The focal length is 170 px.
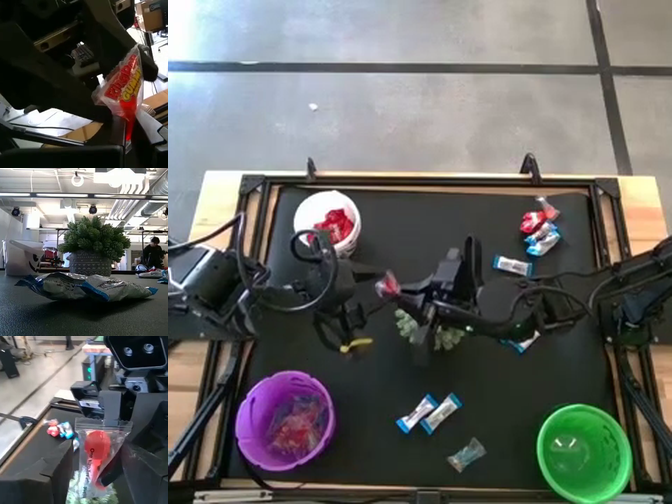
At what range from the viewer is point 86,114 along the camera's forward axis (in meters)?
0.089

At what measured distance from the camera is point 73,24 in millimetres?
138

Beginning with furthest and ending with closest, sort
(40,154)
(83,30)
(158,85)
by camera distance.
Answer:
(158,85) → (83,30) → (40,154)

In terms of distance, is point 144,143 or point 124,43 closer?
point 144,143

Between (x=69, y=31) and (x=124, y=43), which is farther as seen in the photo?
(x=69, y=31)

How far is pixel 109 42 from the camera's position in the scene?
11.3 centimetres

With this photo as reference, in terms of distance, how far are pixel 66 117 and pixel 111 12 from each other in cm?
252.2

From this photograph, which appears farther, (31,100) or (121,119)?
(31,100)

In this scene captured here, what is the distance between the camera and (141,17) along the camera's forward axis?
2.116 metres

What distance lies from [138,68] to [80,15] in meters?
0.075

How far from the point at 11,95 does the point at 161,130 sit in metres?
0.093

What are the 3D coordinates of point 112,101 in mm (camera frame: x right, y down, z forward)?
(14, 8, 81)

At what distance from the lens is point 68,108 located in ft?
0.318

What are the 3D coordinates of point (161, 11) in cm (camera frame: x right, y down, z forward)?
(98.5, -93.4, 201.7)

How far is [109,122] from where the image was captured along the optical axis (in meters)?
0.078

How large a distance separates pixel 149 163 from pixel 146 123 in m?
0.018

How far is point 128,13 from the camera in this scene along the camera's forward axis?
0.168m

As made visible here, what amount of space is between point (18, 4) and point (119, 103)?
0.323ft

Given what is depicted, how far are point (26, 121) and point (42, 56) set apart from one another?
3.012 metres

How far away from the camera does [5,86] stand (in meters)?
0.111

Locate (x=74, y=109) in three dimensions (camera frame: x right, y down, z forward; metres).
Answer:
(-0.005, 0.014, 0.094)

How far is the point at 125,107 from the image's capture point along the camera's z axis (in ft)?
0.266

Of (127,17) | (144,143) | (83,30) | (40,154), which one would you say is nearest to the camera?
(40,154)
